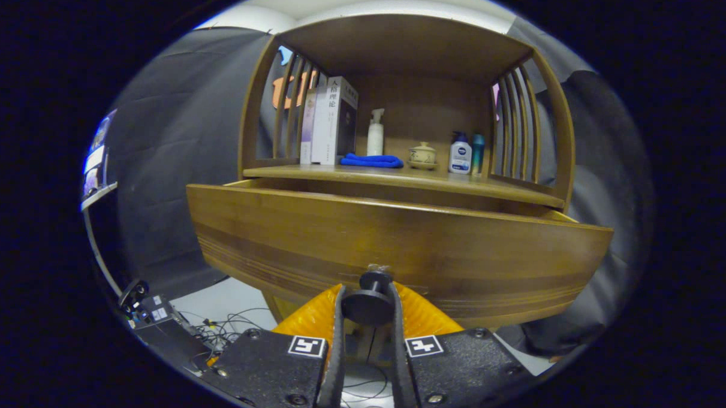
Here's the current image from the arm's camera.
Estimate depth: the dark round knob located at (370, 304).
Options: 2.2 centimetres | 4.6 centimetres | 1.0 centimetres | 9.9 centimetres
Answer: 9.9 centimetres
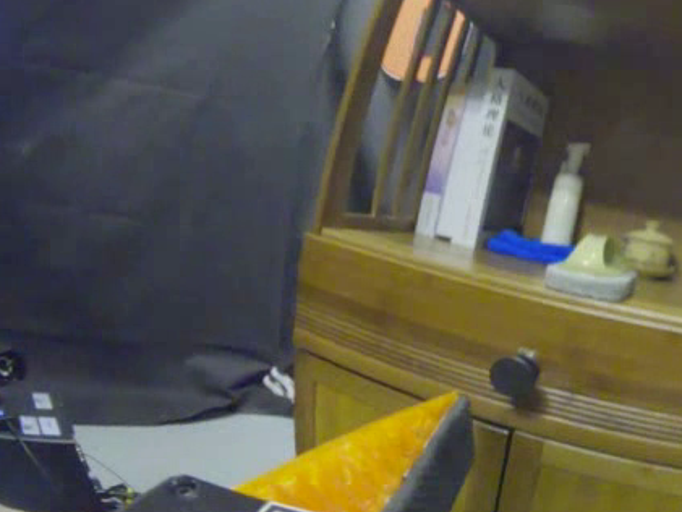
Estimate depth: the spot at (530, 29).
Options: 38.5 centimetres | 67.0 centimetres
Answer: 67.0 centimetres
